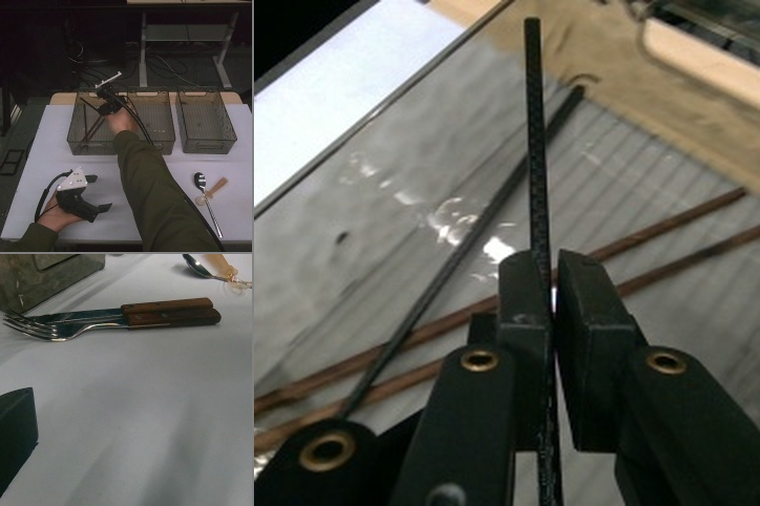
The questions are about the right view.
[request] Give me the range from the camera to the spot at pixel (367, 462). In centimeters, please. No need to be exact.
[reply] Somewhere near 5 centimeters.
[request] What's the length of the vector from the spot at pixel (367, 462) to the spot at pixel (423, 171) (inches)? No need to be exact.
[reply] I get 7 inches.
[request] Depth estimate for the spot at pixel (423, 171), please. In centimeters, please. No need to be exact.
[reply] 21 centimeters.
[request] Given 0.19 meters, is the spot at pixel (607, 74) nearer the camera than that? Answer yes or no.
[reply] no
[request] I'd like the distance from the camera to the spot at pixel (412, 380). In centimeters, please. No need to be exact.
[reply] Close to 19 centimeters.
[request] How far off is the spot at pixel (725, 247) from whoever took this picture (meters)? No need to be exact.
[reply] Depth: 0.21 meters.
